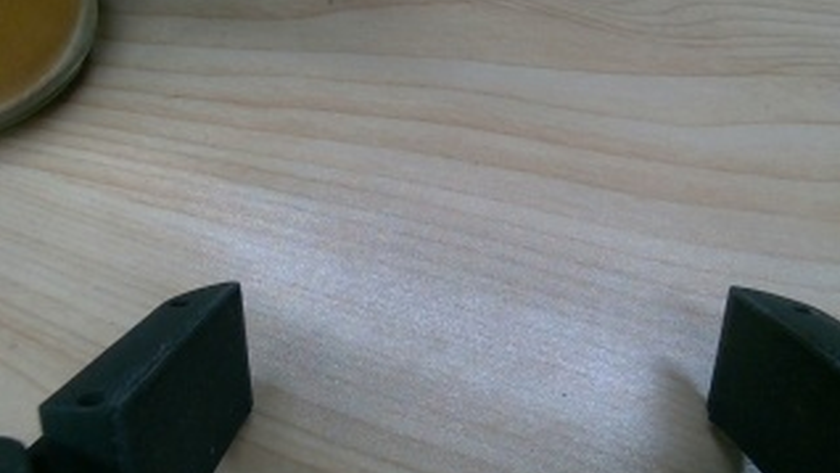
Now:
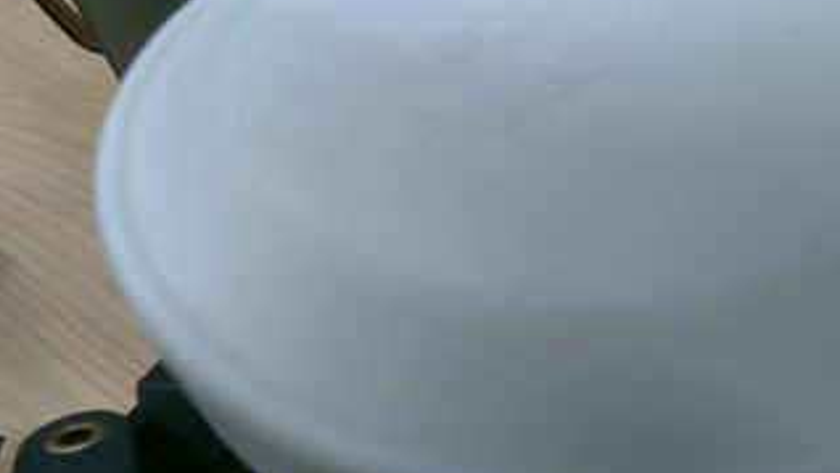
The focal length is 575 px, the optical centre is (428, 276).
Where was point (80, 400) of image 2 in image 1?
out of view
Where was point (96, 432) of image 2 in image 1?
on the gripper
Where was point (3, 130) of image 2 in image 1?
out of view
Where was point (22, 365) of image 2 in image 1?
out of view
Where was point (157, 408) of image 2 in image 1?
on the gripper
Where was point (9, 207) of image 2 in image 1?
out of view
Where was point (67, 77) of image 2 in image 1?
out of view
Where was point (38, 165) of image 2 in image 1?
out of view
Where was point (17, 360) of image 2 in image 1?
out of view
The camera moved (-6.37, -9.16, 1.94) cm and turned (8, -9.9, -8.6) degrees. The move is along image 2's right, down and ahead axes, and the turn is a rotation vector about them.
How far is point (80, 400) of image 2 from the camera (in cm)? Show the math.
In image 1: out of view, so can't triangulate
Estimated depth: about 16.3 cm
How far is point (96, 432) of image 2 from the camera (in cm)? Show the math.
In image 1: it moves with the camera, so can't triangulate
Estimated depth: about 7.8 cm
